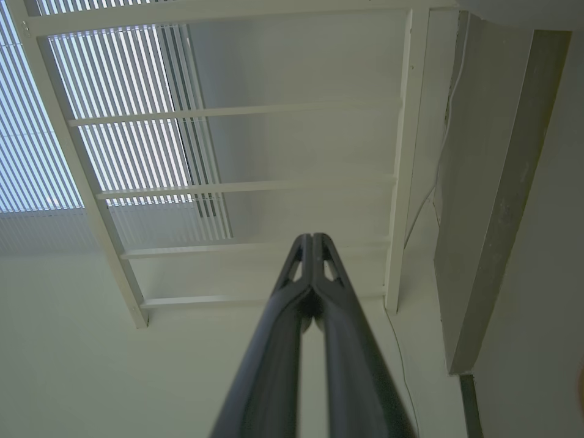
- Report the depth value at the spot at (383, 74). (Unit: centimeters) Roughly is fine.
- Its depth is about 88 cm.
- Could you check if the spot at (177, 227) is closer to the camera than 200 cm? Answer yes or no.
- yes
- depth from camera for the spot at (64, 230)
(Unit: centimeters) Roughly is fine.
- Estimated at 114 cm.
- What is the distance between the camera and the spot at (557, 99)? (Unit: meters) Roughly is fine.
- 0.53 m or so.
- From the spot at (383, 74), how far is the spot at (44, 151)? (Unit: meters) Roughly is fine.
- It's about 1.16 m.
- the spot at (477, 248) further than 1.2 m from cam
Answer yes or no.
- no
